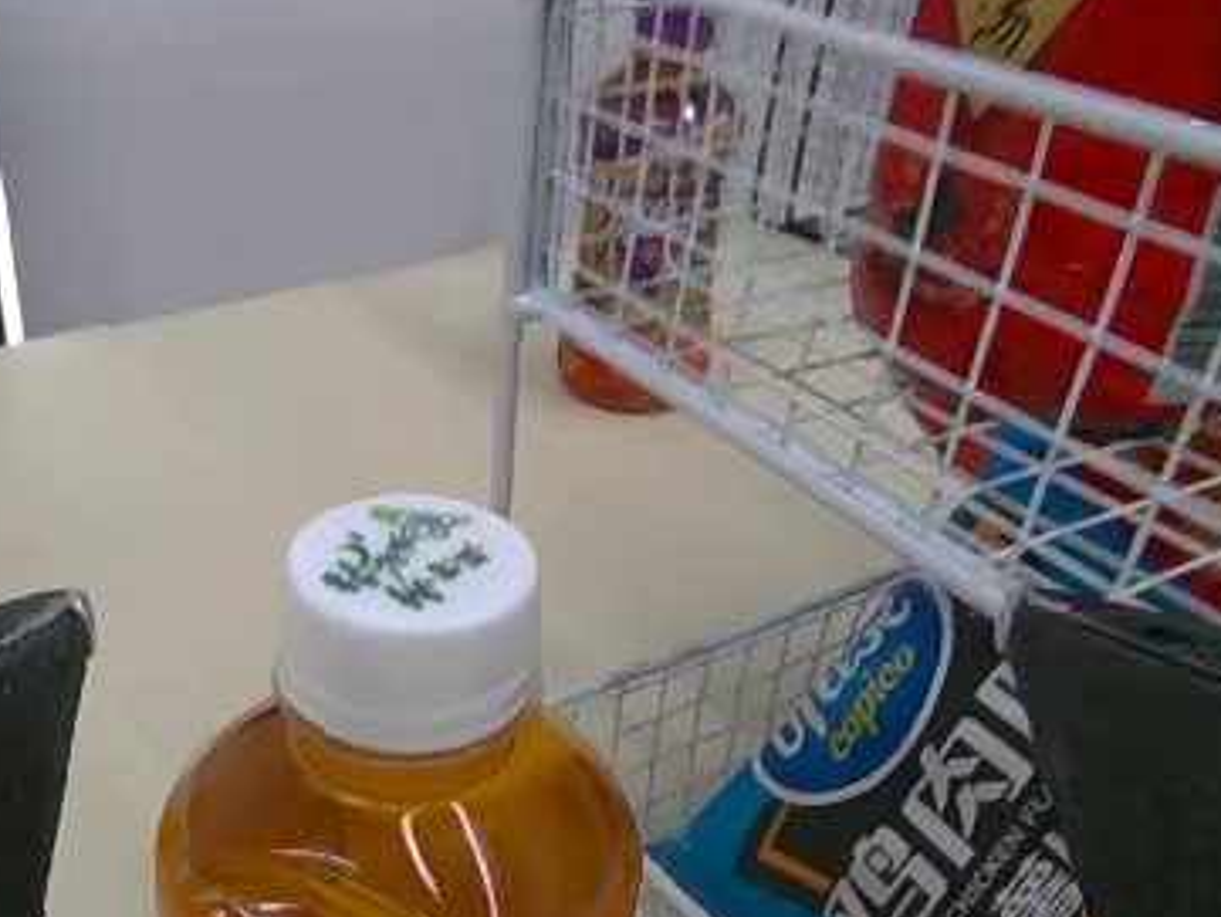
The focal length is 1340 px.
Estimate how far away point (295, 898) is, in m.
0.158
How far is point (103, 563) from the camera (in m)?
0.428
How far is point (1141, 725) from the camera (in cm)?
8.3
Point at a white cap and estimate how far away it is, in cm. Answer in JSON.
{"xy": [410, 610], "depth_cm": 14.6}
